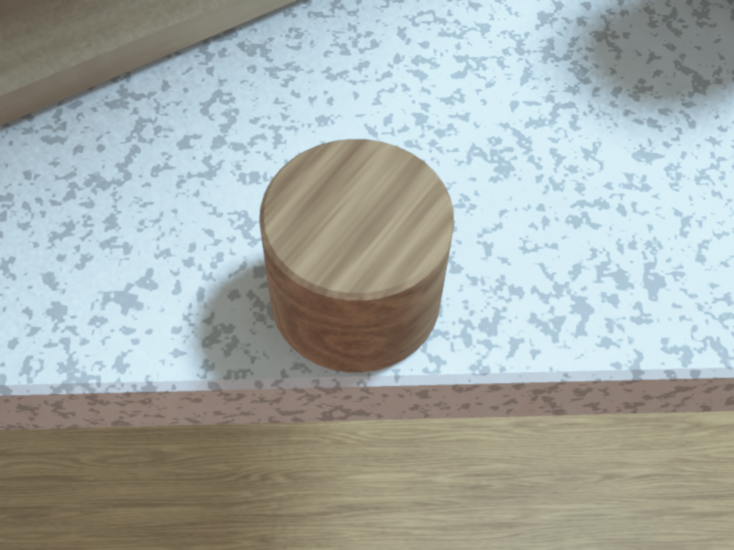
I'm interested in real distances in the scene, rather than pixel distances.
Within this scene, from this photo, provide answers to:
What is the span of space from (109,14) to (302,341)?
12.5 centimetres

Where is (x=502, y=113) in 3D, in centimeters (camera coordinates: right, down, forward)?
(4.1, -4.9, 28.8)

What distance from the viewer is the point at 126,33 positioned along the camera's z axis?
28.4cm

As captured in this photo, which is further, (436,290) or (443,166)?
(443,166)

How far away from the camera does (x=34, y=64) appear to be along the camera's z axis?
0.909 ft

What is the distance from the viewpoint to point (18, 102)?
0.276m

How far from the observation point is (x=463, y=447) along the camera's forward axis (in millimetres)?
1221

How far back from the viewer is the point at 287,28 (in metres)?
0.305

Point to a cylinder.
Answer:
(356, 252)

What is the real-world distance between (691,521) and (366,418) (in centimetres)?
103.4

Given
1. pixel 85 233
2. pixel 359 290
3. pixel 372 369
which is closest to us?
pixel 359 290

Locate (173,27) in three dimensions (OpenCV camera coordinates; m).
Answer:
(-0.058, -0.075, 0.287)

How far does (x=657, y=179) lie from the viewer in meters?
0.277

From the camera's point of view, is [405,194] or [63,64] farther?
[63,64]

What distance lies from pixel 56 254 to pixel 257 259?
0.055 m

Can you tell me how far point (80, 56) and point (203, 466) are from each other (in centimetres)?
98.1

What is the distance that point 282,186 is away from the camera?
223 mm

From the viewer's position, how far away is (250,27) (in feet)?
1.000
